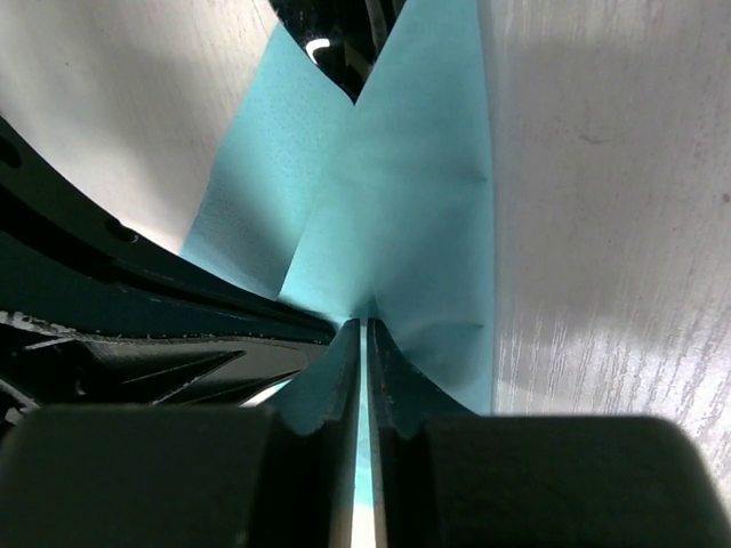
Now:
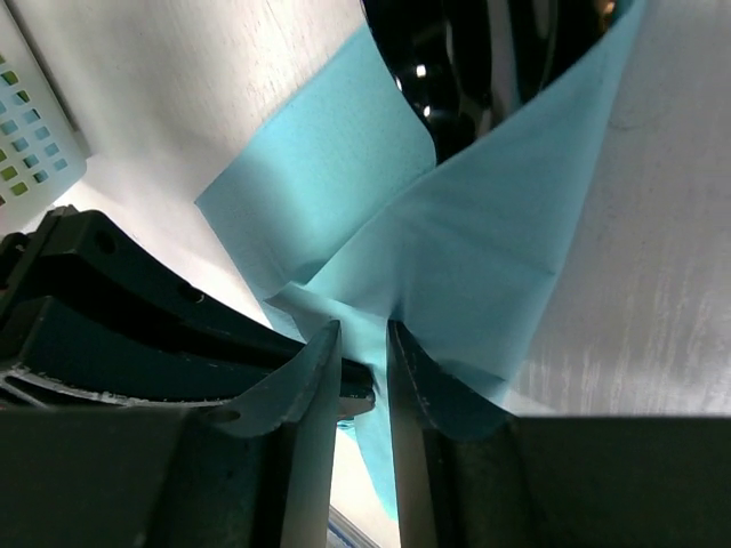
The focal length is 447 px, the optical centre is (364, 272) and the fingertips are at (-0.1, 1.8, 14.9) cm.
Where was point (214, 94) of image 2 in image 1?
[184, 96]
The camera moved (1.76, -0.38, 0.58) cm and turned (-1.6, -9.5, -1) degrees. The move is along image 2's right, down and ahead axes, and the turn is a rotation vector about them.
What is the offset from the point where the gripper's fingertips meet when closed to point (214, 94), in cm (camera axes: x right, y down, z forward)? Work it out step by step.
Match in image 1: (184, 96)
Lens distortion: small
Without the rotation = (184, 96) rotated by (1.6, 9.5, 1) degrees = (267, 88)
Disparity in x = 267 - 214 = 53 px
Pixels from centre = 267 - 364 = -97 px
Depth = (focal length * move right - pixels from centre * move ahead) / disparity = (447 * 1.76 - (-97) * 0.58) / 53 = (786.72 - (-56.26)) / 53 = 842.98 / 53 = 15.9 cm
Right of the camera = (x - centre x) * depth / focal length = (214 - 364) * 15.9 / 447 = -5.3 cm
Down from the camera = (y - centre y) * depth / focal length = (94 - 272) * 15.9 / 447 = -6.3 cm
Offset = (right, down, depth) - fingertips = (-5.3, -6.3, 15.9) - (-0.1, 1.8, 14.9) = (-5.2, -8.1, 1.0) cm
Between the fingers? no
